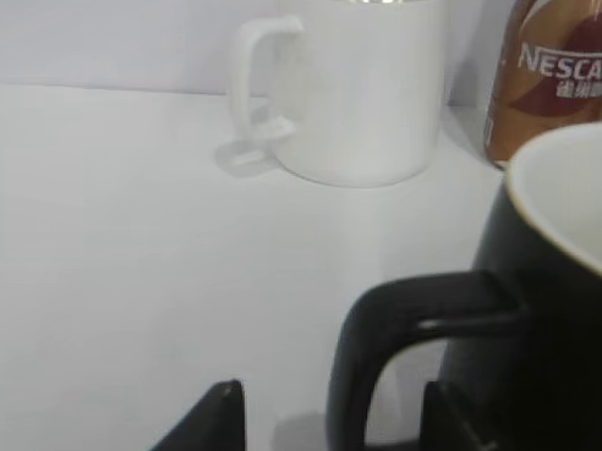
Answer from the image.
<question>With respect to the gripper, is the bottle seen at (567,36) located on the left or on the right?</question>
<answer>right</answer>
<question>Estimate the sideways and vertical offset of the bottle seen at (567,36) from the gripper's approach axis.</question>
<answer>right by 10.8 cm / up by 7.0 cm</answer>
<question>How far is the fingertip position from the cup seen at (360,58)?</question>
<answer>18.8 cm</answer>
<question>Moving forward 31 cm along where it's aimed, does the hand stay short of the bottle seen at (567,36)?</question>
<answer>no</answer>
